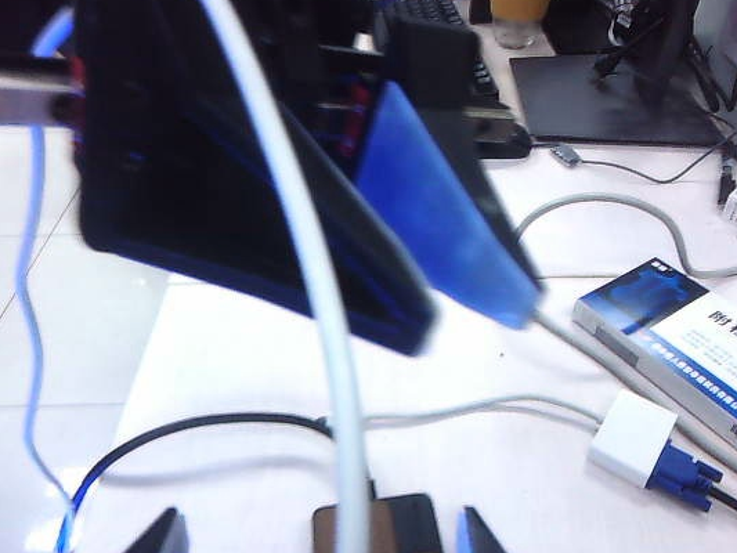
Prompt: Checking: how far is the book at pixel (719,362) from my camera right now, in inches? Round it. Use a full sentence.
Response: In camera coordinates, the book at pixel (719,362) has a depth of 18 in.

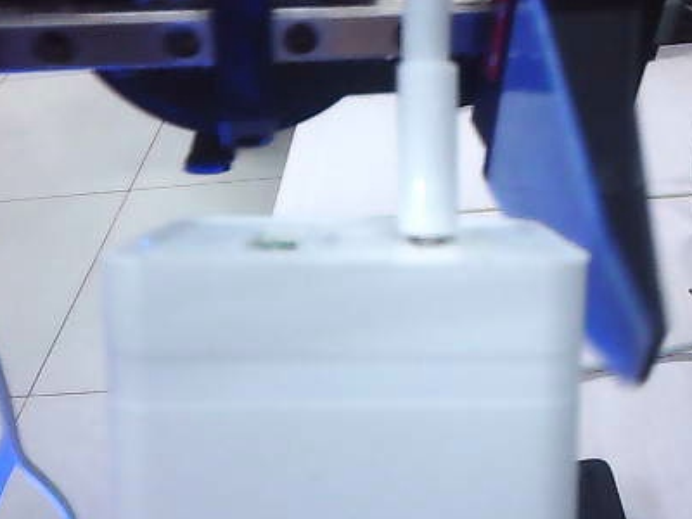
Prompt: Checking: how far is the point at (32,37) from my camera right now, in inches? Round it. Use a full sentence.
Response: In camera coordinates, the point at (32,37) has a depth of 5 in.

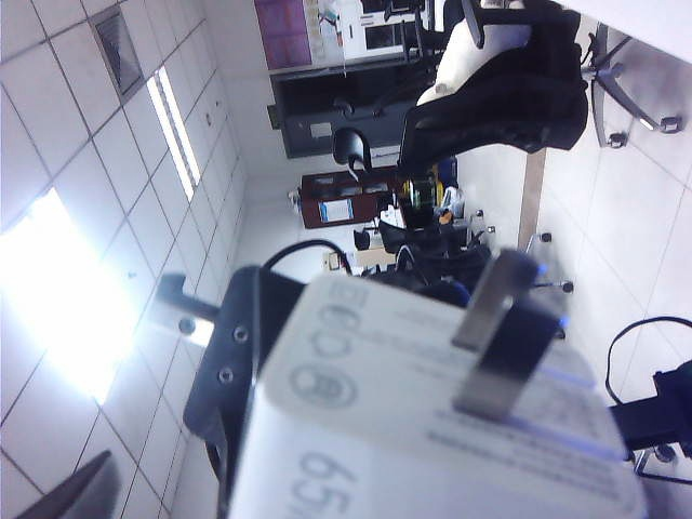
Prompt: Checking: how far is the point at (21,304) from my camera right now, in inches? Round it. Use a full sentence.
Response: In camera coordinates, the point at (21,304) has a depth of 94 in.

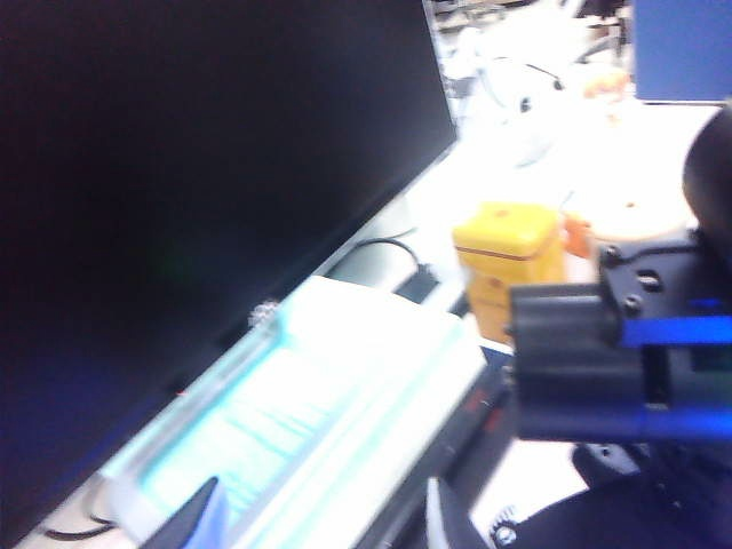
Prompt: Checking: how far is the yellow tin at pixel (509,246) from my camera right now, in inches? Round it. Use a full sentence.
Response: In camera coordinates, the yellow tin at pixel (509,246) has a depth of 17 in.

